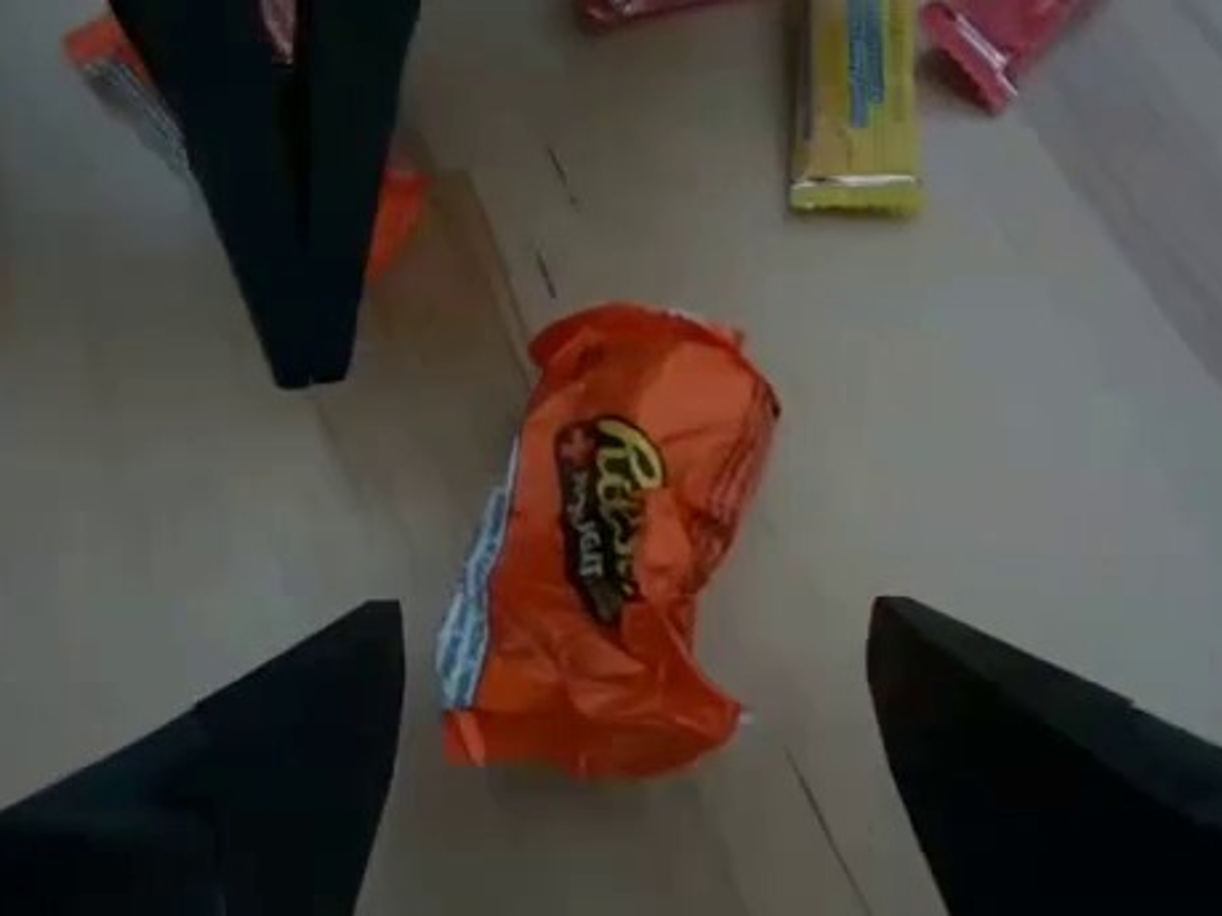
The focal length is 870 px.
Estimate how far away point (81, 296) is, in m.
0.14
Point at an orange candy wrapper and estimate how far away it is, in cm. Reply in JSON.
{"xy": [584, 693], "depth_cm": 10.1}
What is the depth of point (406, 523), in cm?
13.1
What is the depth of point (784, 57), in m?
0.17
